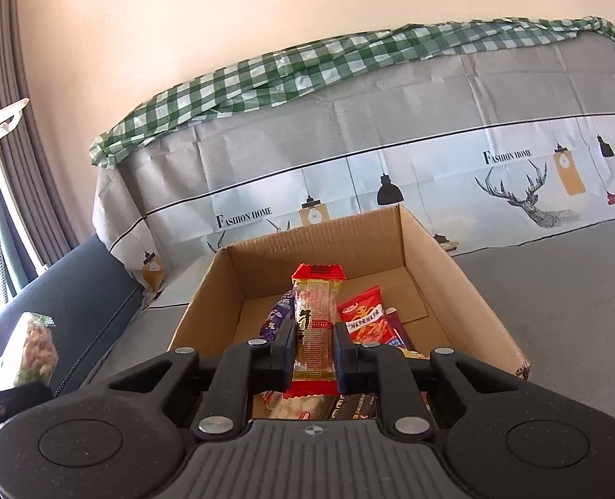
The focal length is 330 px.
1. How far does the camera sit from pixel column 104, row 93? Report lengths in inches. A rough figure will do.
33 inches
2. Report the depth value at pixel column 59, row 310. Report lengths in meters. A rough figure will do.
0.46 meters
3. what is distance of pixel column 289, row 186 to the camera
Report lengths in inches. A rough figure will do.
28 inches
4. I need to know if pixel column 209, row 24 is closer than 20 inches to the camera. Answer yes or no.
No
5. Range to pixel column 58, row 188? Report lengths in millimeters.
967 millimeters
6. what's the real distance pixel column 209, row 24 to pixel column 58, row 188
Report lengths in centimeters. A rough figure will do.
80 centimeters
